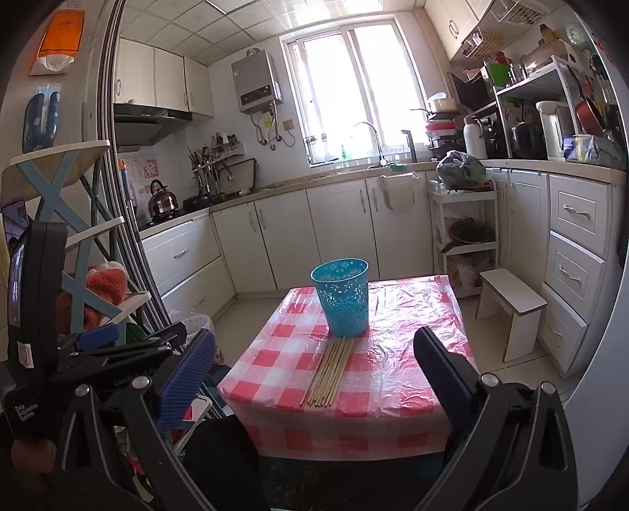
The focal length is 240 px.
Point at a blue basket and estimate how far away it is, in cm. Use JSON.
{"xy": [350, 322], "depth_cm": 53.5}
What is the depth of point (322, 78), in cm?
165.1
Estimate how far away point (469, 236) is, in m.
1.15
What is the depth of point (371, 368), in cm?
43.9
